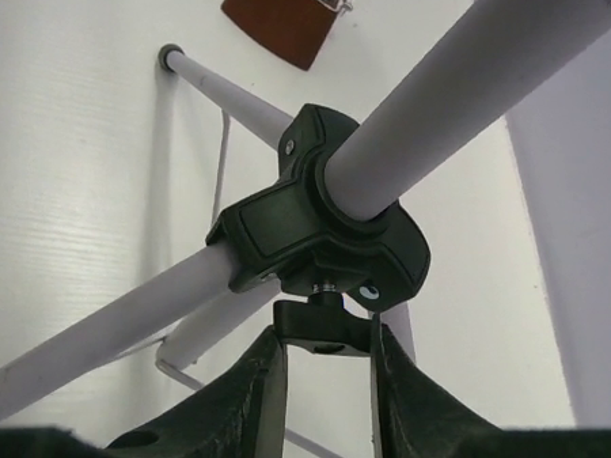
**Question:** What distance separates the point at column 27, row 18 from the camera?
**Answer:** Around 39.8 cm.

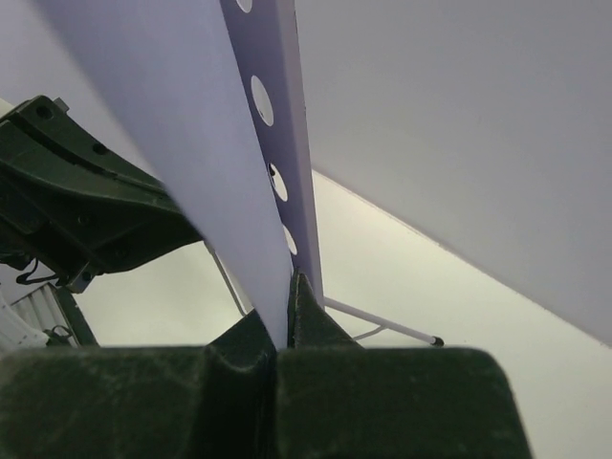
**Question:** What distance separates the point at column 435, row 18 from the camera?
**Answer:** Around 58.4 cm.

